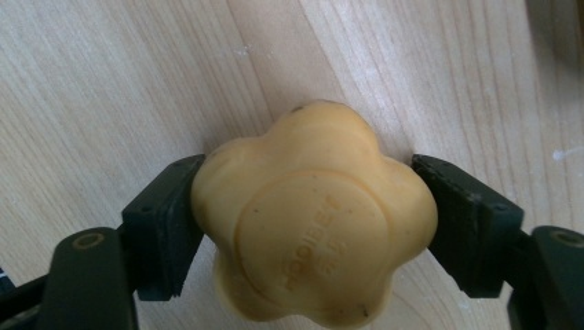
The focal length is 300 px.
1. How wide is the lumpy yellow-orange soap bar from the gripper's point of view?
around 5.3 cm
2. What depth does the camera see the lumpy yellow-orange soap bar at?
around 6.2 cm
